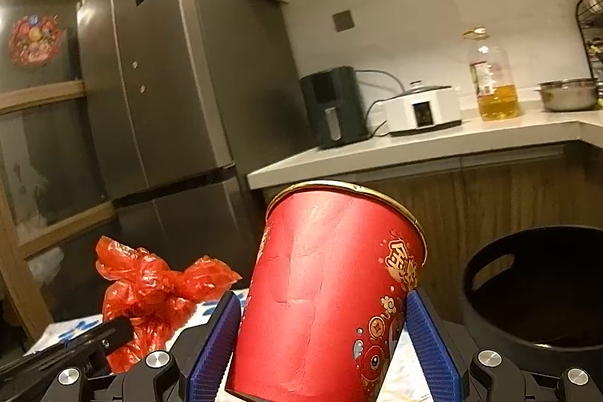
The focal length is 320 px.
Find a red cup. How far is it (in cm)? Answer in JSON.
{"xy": [340, 260], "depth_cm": 10.7}
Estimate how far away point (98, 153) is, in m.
1.147
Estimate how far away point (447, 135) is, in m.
0.778
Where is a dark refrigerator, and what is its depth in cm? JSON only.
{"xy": [195, 99], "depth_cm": 85.5}
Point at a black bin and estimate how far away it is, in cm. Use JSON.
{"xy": [576, 298], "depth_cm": 31.8}
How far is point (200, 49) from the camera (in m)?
0.844
